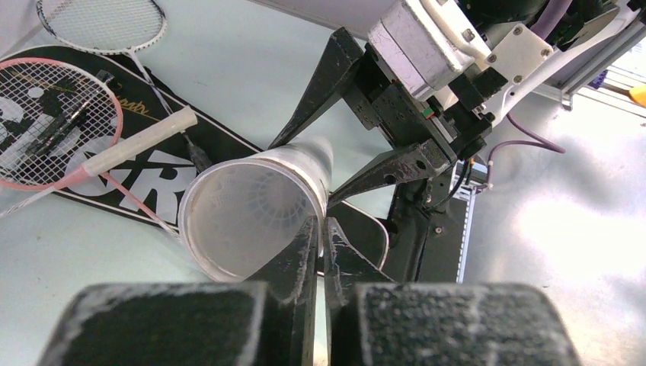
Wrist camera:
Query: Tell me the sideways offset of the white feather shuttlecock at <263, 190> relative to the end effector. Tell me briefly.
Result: Maybe 3.2cm to the left.
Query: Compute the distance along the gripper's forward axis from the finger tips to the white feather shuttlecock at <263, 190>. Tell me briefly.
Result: 3.1cm or so.
